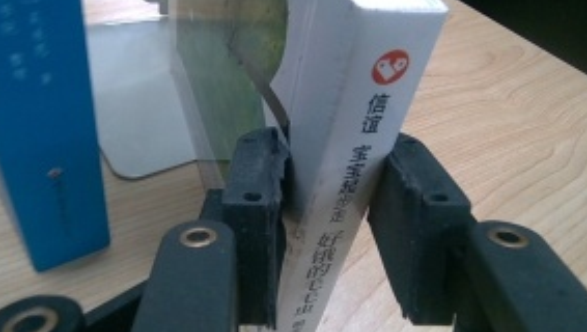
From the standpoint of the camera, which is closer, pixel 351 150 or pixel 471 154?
pixel 351 150

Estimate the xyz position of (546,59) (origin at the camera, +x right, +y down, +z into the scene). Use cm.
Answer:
(21.3, -9.0, 38.0)

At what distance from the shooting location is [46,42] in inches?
4.18

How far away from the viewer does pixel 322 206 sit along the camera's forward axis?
0.300 feet

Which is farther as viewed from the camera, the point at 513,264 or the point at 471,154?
the point at 471,154

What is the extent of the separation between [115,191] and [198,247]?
14.1 cm

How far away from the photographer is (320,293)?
0.384 feet

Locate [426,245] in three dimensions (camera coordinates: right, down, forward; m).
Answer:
(0.022, 0.013, 0.077)

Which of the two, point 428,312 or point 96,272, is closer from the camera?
point 428,312

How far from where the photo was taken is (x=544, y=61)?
37.7 centimetres

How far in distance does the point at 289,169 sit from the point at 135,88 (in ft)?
0.572

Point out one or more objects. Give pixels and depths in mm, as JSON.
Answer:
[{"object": "white book", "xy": [357, 100], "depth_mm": 77}]

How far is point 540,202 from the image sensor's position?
24.7 cm

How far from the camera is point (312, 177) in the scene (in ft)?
0.287

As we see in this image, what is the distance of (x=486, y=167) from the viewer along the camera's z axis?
258mm

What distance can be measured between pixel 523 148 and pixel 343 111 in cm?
24.1

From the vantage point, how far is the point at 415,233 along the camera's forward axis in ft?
0.254

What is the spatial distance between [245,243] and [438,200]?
33mm
